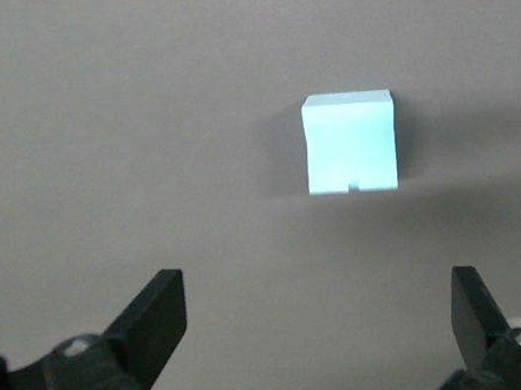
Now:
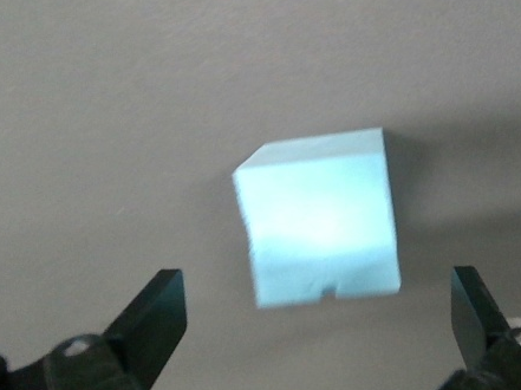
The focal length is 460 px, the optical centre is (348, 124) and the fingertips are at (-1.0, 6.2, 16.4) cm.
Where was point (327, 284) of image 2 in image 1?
[353, 184]
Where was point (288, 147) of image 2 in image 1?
[327, 98]
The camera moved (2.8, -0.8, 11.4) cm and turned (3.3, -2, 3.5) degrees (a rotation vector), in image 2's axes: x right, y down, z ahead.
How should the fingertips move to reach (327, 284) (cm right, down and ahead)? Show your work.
Match in image 1: (353, 184)
Lens distortion: small
Without the rotation = (353, 184) rotated by (-3.3, 2, -3.5) degrees = (374, 210)
Shift in y = 210 − 284 = -74 px
Pixels from centre = 210 − 124 = 86 px
Depth = (focal length × move down − pixels from centre × move ahead) ÷ shift = (460 × (-0.8) − 86 × 11.4) ÷ (-74) = (-368 − 980.4) ÷ (-74) = -1348.4 ÷ (-74) = 18.2 cm
Right of the camera = (x − centre x) × depth ÷ focal length = (327 − 348) × 18.2 ÷ 460 = -0.8 cm
Down from the camera = (y − centre y) × depth ÷ focal length = (284 − 124) × 18.2 ÷ 460 = 6.3 cm
Offset = (right, down, depth) − fingertips = (-0.8, 6.3, 18.2) − (-1.0, 6.2, 16.4) = (0.2, 0.1, 1.8) cm
Would the fingertips close on that exact spot? no
